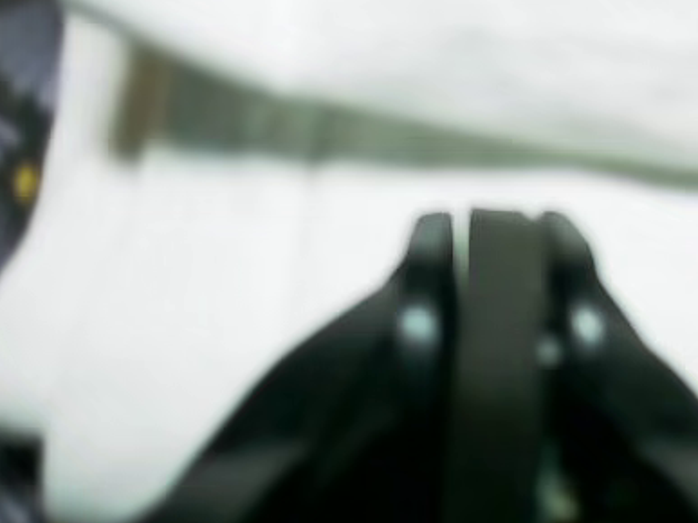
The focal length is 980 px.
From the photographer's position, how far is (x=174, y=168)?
17.7 cm

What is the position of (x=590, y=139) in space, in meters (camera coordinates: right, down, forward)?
(0.041, -0.020, 0.164)

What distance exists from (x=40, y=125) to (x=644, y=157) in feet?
0.353

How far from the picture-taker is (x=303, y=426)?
0.276 ft

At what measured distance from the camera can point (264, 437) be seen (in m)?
0.083

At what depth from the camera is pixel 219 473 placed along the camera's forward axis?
0.262ft

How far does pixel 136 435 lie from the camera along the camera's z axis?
158 mm

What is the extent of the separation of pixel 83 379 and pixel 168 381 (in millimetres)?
14

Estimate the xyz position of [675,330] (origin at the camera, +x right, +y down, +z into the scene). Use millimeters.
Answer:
(54, 12, 158)

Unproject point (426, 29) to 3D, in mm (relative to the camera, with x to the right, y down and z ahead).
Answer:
(13, -37, 162)

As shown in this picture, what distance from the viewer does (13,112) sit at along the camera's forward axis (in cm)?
18.8

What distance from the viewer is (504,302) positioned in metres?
0.100

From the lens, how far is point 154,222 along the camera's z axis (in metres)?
0.174

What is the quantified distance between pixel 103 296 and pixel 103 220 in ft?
0.046

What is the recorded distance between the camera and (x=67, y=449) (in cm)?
15.8

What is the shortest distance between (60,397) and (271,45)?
0.216ft
